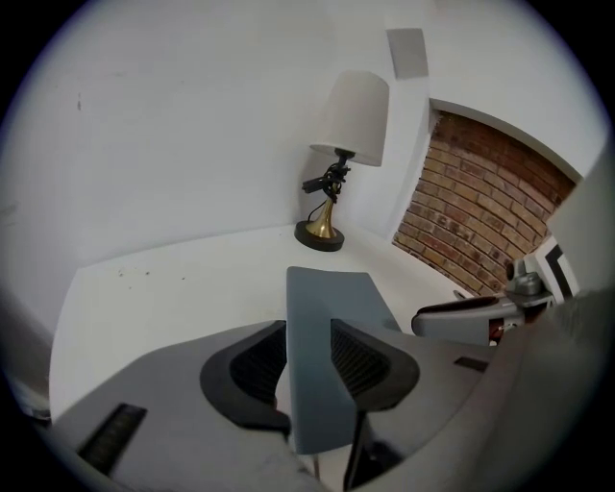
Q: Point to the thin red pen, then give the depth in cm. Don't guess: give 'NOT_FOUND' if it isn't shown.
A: NOT_FOUND
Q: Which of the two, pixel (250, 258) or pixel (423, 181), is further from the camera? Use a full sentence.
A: Out of pixel (250, 258) and pixel (423, 181), the one further from the camera is pixel (423, 181).
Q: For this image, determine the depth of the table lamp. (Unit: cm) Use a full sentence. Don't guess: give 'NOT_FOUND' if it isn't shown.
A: The distance between the camera and the table lamp comes out to 28.2 cm.
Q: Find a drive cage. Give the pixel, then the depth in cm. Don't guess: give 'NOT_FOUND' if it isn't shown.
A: NOT_FOUND
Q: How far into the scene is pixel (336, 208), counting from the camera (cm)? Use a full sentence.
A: The depth at pixel (336, 208) is 54.6 cm.
